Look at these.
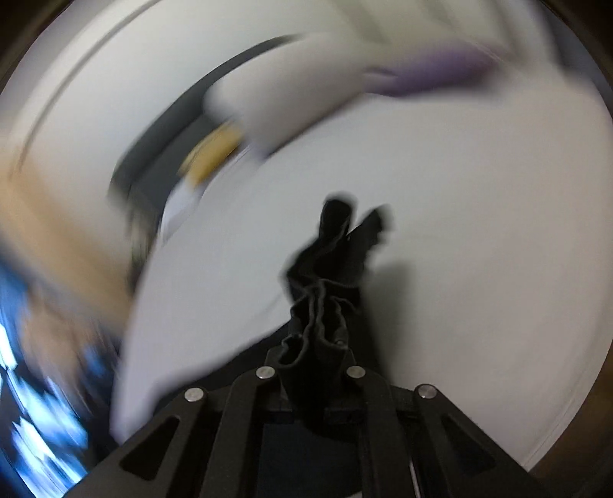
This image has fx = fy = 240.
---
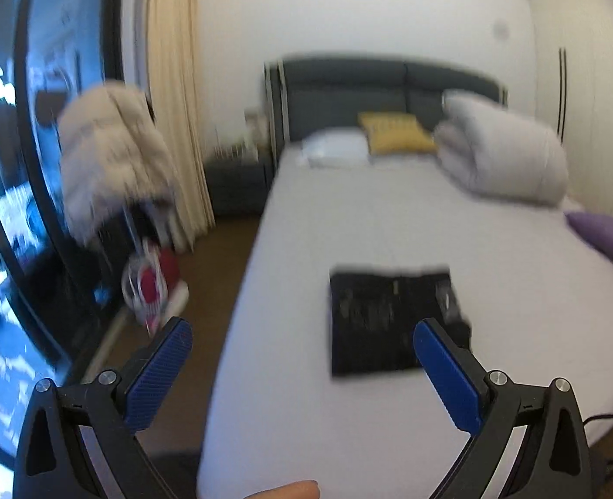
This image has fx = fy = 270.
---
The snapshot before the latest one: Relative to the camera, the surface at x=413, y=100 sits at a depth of 47.4 cm.
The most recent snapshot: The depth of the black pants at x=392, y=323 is 49.2 cm.
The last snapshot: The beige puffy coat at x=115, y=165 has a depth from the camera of 74.0 cm.
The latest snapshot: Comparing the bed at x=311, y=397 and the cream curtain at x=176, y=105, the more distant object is the cream curtain.
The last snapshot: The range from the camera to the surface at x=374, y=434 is 33.7 cm.
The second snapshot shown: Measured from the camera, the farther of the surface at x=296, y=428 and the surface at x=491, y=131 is the surface at x=491, y=131.
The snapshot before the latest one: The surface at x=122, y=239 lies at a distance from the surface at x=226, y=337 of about 207.1 cm.
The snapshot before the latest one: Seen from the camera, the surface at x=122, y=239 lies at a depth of 167.8 cm.
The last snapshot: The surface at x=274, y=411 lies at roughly 38.2 cm from the camera.
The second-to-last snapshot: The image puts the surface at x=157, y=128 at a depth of 132.0 cm.
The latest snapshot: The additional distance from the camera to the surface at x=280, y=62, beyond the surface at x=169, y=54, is 49.5 cm.
